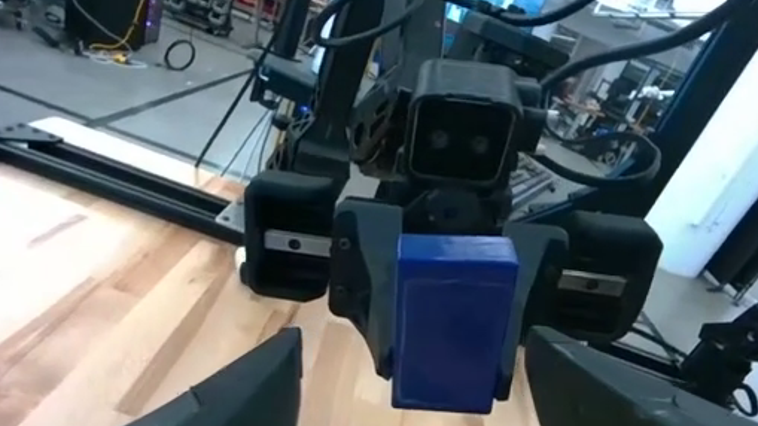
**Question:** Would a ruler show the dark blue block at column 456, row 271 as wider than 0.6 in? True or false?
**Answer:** True.

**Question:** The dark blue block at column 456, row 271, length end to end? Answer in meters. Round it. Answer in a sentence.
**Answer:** At full length, the dark blue block at column 456, row 271 measures close to 0.06 m.

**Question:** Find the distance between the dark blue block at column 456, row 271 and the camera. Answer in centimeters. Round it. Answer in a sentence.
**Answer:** From where the picture was taken, the dark blue block at column 456, row 271 is about 14 cm away.

